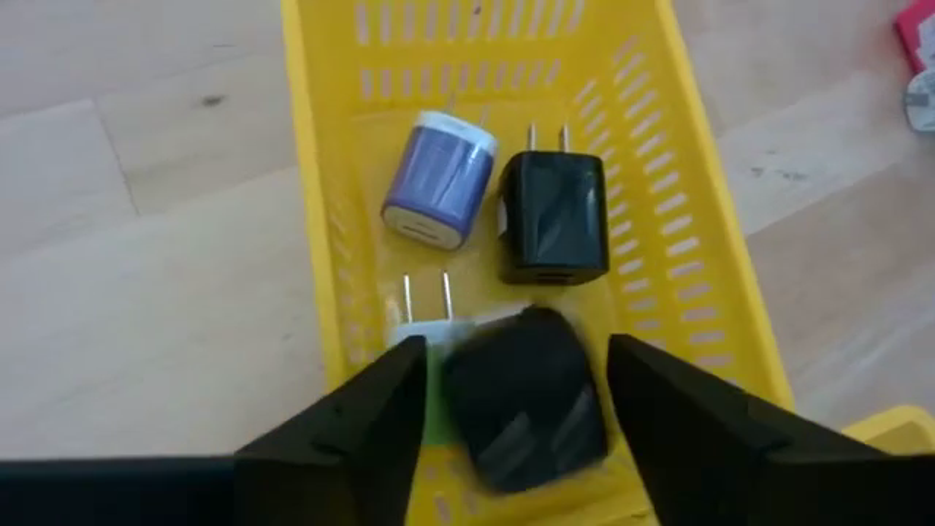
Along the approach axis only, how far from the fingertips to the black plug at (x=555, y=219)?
0.049 meters.

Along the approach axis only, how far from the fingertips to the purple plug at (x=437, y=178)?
0.053 meters.

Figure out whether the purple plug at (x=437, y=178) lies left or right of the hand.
Left.

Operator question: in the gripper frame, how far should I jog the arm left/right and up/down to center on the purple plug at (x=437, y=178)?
0.021 meters left; 0.031 meters up.

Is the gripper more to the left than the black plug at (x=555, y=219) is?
Yes.

